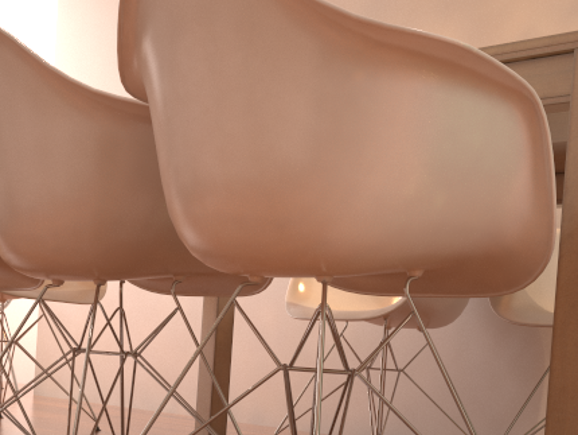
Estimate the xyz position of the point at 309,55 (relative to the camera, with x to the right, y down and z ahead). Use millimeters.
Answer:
(27, -211, 1636)

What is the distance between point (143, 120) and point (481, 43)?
2280mm

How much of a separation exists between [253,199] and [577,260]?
0.51 meters

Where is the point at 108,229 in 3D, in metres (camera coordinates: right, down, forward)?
(-0.33, 0.02, 2.21)

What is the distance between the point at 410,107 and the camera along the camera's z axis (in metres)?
1.66

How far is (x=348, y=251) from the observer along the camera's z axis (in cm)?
170

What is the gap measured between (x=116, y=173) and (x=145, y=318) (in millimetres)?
3286

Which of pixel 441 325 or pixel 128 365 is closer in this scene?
pixel 441 325

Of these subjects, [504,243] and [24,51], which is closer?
[504,243]

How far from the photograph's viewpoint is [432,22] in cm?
441

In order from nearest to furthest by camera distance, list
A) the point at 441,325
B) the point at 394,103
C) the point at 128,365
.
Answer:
the point at 394,103 → the point at 441,325 → the point at 128,365

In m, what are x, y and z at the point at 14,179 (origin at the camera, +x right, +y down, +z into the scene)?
(-0.52, -0.07, 2.25)

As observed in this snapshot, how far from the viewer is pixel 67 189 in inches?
86.6

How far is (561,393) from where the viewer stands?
5.91 feet

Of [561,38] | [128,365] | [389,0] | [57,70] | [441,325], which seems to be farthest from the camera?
[128,365]

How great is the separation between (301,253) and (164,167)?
28 centimetres

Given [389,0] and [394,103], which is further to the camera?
[389,0]

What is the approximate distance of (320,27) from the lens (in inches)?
64.0

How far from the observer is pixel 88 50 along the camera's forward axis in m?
6.01

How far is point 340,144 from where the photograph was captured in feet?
5.39

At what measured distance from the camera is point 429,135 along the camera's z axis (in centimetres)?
168

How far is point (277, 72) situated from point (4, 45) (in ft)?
2.49

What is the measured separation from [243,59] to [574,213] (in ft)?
1.84
